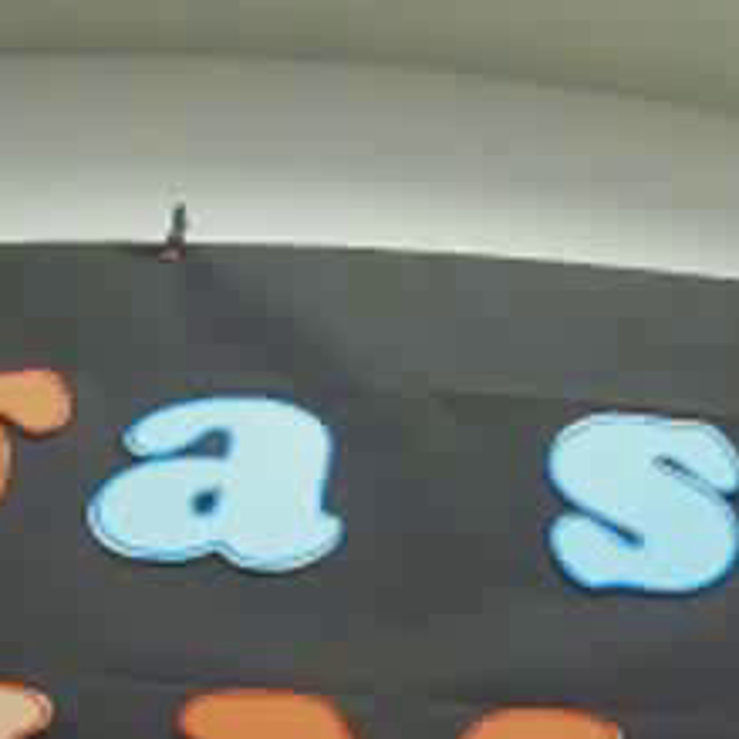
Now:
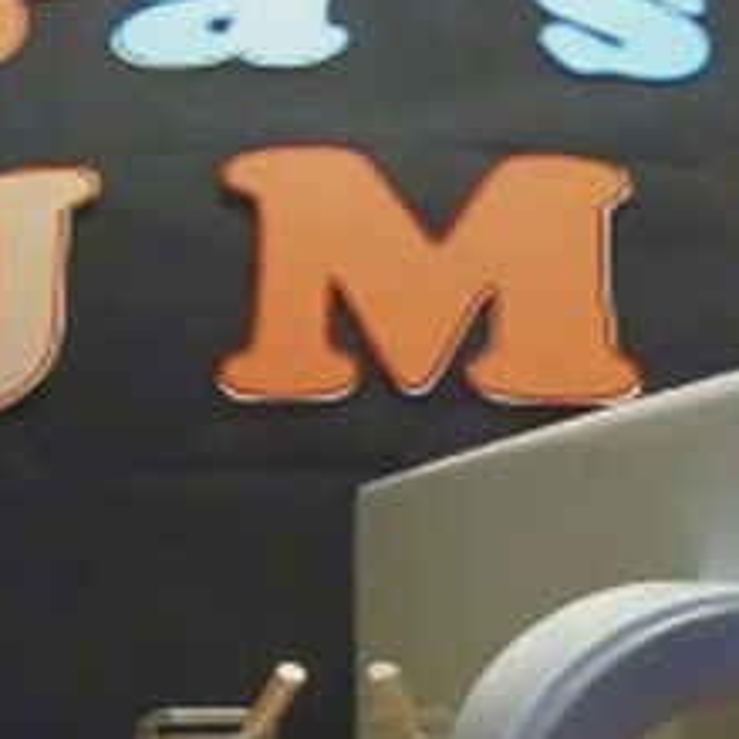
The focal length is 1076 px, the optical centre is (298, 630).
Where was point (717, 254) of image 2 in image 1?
out of view
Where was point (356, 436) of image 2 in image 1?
out of view
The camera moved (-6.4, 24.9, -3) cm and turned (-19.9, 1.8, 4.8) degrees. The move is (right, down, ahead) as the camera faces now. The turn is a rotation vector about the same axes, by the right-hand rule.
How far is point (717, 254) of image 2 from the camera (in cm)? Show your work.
Match in image 1: out of view, so can't triangulate
Depth by eye: about 92.5 cm
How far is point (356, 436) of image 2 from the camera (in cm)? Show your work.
Match in image 1: out of view, so can't triangulate
Depth by eye: about 95.2 cm
